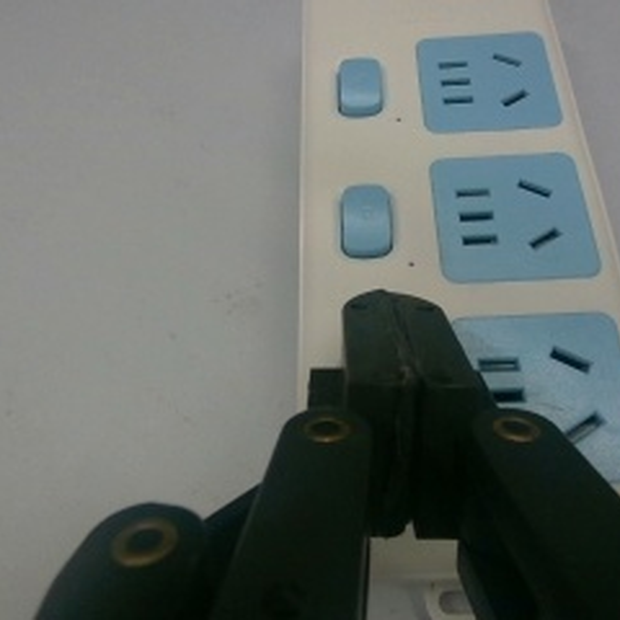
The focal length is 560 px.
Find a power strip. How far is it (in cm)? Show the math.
Position in the image: (453, 215)
Endpoints: (300, 263), (618, 263)
Size in the image = 618 - 300 = 318 px
Actual size ≈ 6.9 cm
Distance from the camera = focal length × actual size / size in the image = 560 × 6.9 / 318 = 12.2 cm
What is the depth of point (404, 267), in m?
0.123
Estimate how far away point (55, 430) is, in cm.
14.3
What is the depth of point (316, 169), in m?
0.137
